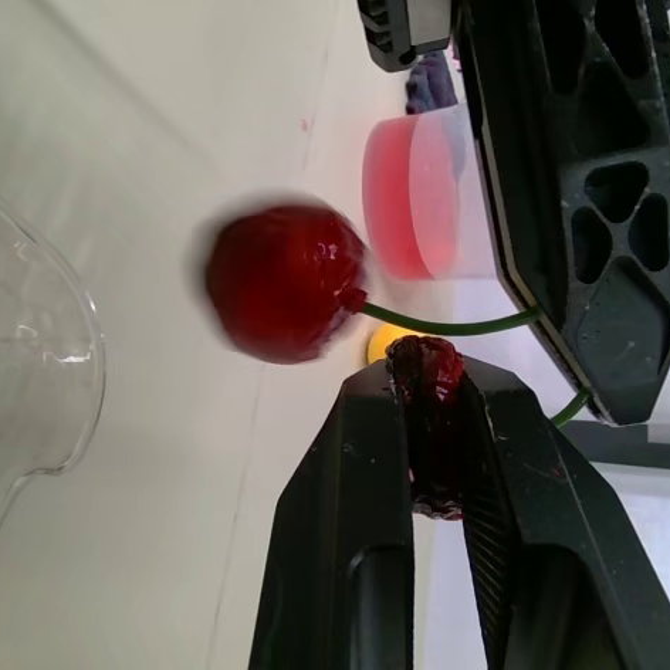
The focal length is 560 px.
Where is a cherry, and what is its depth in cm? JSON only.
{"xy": [283, 273], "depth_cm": 9.4}
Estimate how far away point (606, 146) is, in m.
0.08
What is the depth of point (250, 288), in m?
0.10
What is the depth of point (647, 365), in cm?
8.3
